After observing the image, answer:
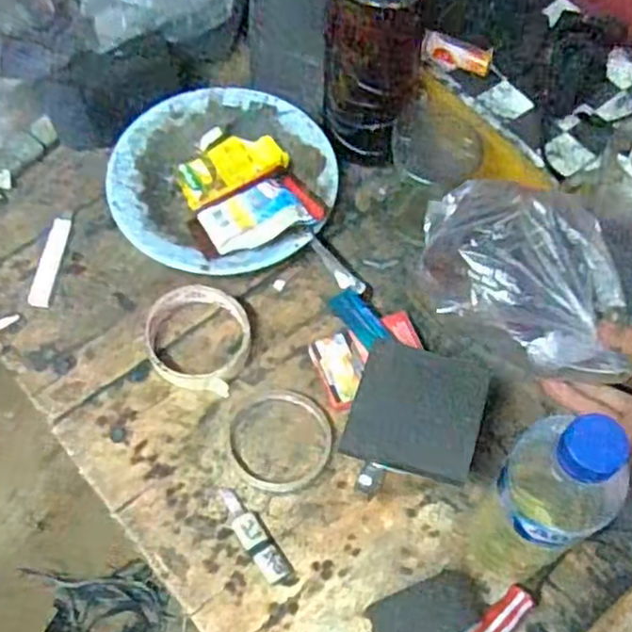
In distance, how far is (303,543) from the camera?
21.08 inches

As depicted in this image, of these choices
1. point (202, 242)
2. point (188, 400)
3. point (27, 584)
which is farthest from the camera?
point (27, 584)

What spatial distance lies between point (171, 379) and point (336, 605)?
221 mm

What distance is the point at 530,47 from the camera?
2.269 ft

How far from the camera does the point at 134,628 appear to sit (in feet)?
4.210

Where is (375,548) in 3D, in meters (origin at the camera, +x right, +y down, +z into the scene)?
(0.045, 0.178, 0.530)

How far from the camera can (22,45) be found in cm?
69.2

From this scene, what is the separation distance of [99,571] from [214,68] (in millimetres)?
1107

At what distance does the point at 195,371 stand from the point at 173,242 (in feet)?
0.371

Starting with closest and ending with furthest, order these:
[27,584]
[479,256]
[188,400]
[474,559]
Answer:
1. [479,256]
2. [474,559]
3. [188,400]
4. [27,584]

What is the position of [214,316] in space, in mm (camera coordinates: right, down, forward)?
(-85, 2, 630)

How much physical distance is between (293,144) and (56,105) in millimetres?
210

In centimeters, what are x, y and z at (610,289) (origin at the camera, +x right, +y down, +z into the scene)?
(19.4, -1.7, 46.6)

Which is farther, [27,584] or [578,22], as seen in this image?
[27,584]

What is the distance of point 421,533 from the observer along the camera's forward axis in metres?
0.533

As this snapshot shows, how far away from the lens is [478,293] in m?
0.462

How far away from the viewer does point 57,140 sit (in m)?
0.714

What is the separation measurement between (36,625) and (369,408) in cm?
115.9

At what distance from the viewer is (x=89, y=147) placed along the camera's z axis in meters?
0.717

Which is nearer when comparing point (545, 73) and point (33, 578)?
point (545, 73)

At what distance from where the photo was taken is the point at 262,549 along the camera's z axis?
1.723 ft

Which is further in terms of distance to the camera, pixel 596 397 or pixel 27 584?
pixel 27 584

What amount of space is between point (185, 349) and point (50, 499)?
959 mm
